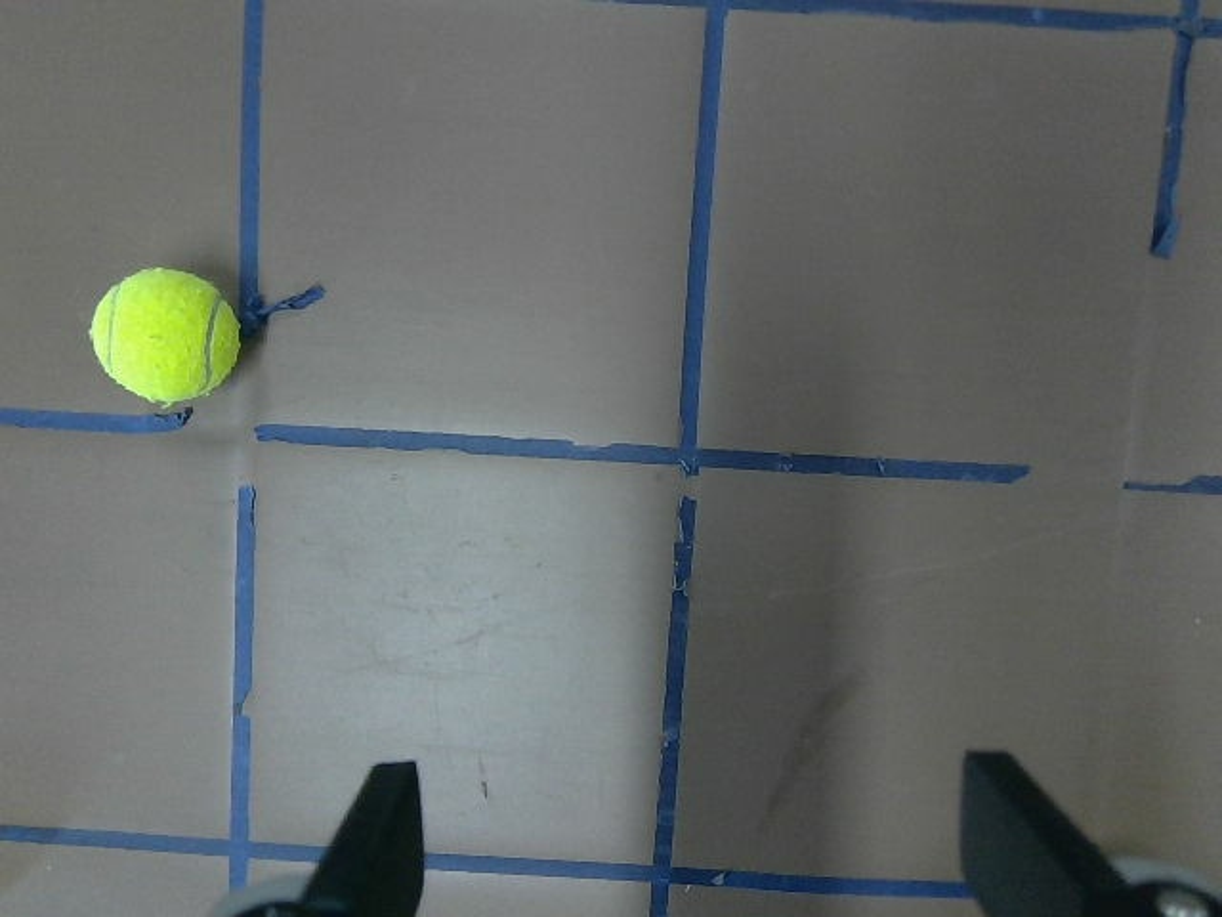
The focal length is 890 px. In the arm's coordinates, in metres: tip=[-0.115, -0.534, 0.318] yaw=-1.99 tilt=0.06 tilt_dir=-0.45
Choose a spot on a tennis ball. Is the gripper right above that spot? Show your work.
Tennis ball: at (163, 329)
Spot straight below the gripper: (643, 538)
Offset right in the picture ≈ -0.225 m
Offset up in the picture ≈ 0.111 m
Picture right, in the arm's axes = (cos(yaw), sin(yaw)) = (cos(-1.99), sin(-1.99)) = (-0.407, -0.913)
Picture up, in the arm's axes = (-sin(yaw), cos(yaw)) = (0.913, -0.407)
Move = offset right × picture right + offset up × picture up = -0.225 × (-0.407, -0.913) + 0.111 × (0.913, -0.407) = (0.193, 0.160) m
Target = tip + move = (-0.115, -0.534) + (0.193, 0.160) = (0.078, -0.374) m
Length of the move = √(0.193² + 0.160²) = 0.251 m
Lined up (within 0.02 m)? 0.251 ≥ 0.02, so no
